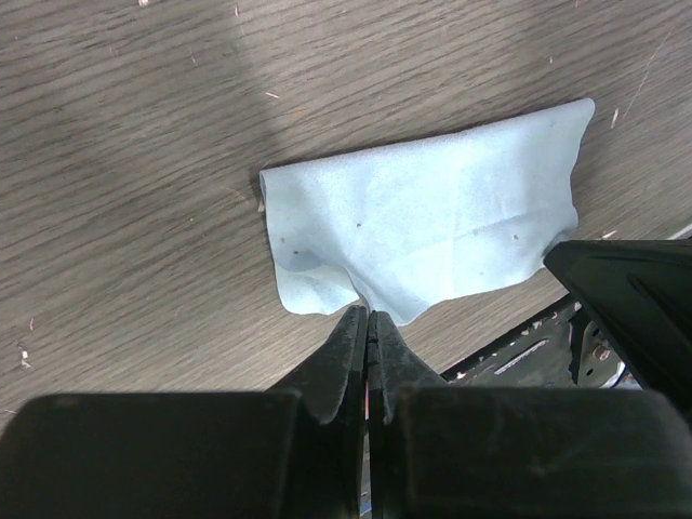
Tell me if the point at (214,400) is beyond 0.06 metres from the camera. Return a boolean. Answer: false
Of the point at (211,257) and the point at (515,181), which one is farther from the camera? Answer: point at (515,181)
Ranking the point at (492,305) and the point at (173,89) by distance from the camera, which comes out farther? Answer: point at (492,305)
